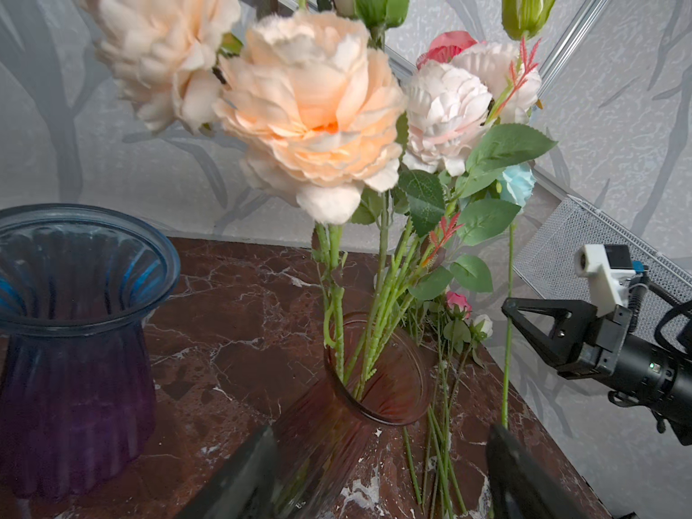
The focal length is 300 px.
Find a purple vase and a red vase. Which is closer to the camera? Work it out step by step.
Purple vase: pixel (62, 273), depth ≈ 20.5 cm
Red vase: pixel (323, 432), depth ≈ 26.0 cm
Comparison: 20.5 < 26.0
Closer: purple vase
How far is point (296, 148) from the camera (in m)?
0.10
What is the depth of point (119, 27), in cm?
9.4
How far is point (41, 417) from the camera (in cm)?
20.5
